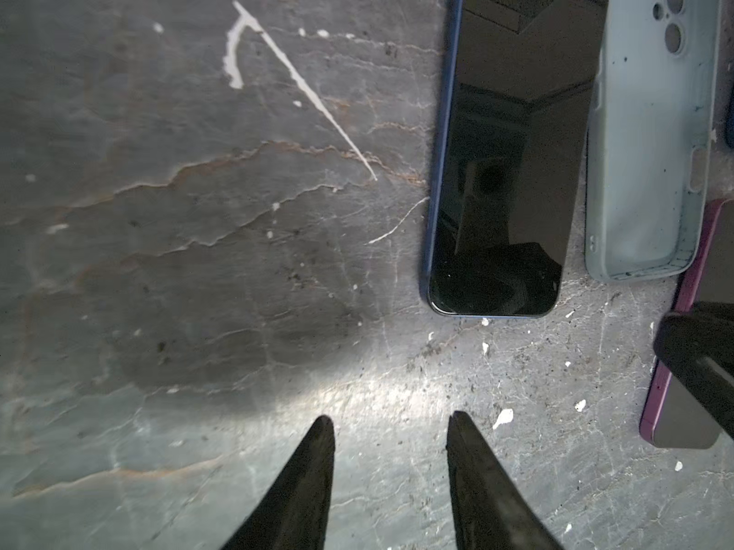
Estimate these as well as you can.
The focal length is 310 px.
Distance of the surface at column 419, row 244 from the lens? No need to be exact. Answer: 13 centimeters
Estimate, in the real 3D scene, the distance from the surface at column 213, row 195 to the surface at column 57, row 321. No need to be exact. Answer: 6 centimeters
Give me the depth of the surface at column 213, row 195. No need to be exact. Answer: 11 centimeters
